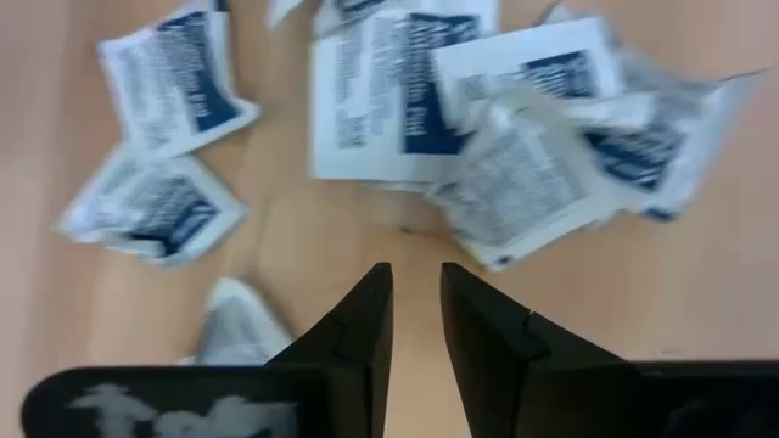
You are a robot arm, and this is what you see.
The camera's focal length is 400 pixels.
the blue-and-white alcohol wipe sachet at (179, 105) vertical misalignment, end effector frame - 4.5 cm up
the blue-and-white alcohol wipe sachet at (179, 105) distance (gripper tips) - 9.9 cm
